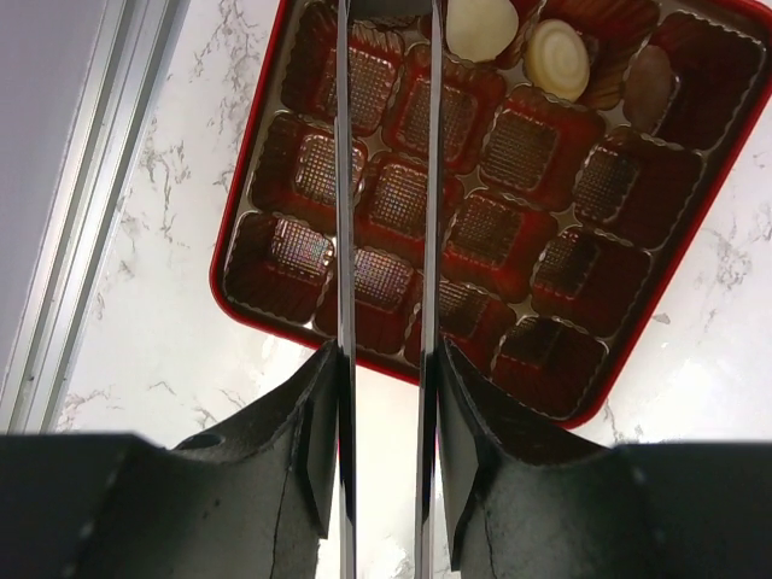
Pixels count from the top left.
### From the tips of the fingers, how far forward along the approach axis is the metal rail at (74, 216), in inches? Roughly is fine. Don't use digits.
Five inches.

### Is the metal rail at (74, 216) found on the right side of the jaws from the camera's view? Return a boolean.
False

